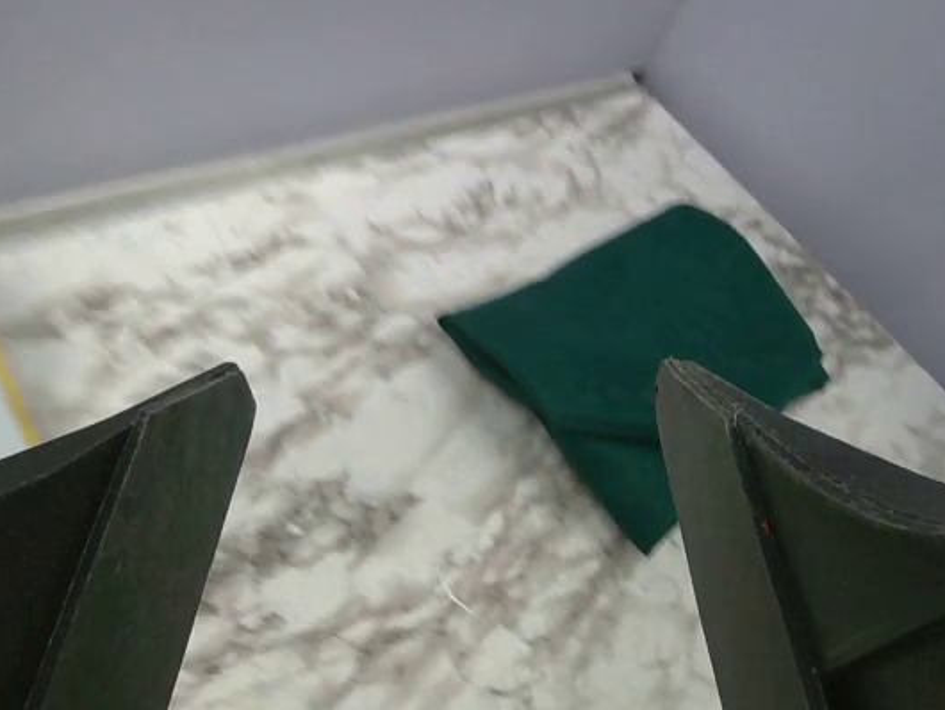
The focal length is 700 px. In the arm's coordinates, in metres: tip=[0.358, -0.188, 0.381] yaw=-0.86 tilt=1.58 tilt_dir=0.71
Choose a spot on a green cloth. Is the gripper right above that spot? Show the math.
Green cloth: pixel (576, 345)
Going straight down, the gripper lands at: (323, 702)
Offset right in the image ≈ 0.158 m
Offset up in the image ≈ 0.242 m
Image right, in the arm's axes = (cos(yaw), sin(yaw)) = (cos(-0.86), sin(-0.86)) = (0.652, -0.758)
Image up, in the arm's axes = (-sin(yaw), cos(yaw)) = (0.758, 0.652)
Move = offset right × image right + offset up × image up = 0.158 × (0.652, -0.758) + 0.242 × (0.758, 0.652) = (0.286, 0.038) m
Goal = tip + move = (0.358, -0.188) + (0.286, 0.038) = (0.644, -0.150) m
Distance to move = √(0.286² + 0.038²) = 0.289 m
Lined up (within 0.02 m)? 0.289 ≥ 0.02, so no
